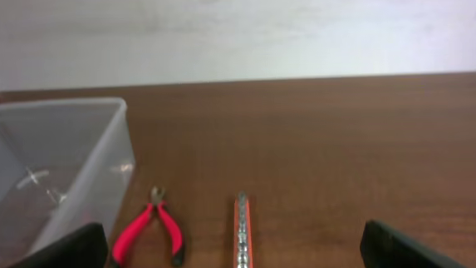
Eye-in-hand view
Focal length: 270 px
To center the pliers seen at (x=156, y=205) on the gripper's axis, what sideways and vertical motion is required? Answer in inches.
Left: 3.7 in, down: 5.3 in.

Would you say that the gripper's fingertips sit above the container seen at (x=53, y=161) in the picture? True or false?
False.

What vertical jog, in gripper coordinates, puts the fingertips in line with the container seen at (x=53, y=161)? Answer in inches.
Down: 5.0 in.

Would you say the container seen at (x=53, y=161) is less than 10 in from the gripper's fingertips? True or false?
False.

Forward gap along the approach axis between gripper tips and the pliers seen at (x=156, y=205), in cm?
17.9 cm.

